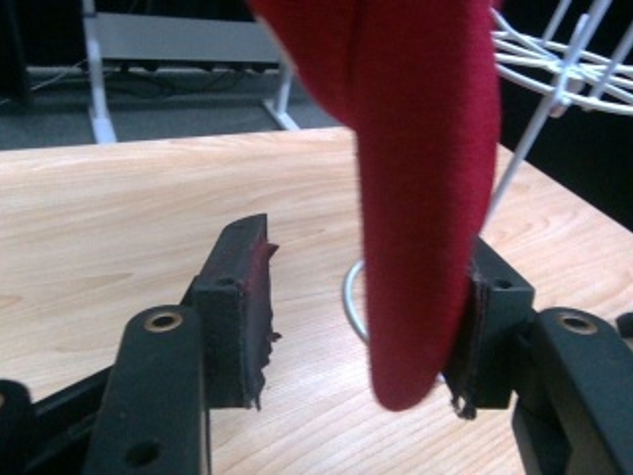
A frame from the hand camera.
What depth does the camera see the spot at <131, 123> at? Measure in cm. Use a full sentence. From where the picture was taken, the spot at <131, 123> is about 156.2 centimetres away.
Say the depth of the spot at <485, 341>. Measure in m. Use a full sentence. From the lens, the spot at <485, 341> is about 0.078 metres away.
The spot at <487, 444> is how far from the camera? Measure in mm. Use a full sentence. The estimated depth of the spot at <487, 444> from the camera is 277 millimetres.
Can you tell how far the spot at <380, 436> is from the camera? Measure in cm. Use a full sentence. The spot at <380, 436> appears at a camera distance of 26.5 centimetres.
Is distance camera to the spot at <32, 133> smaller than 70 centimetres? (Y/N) N
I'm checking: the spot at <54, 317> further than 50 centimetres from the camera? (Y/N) N
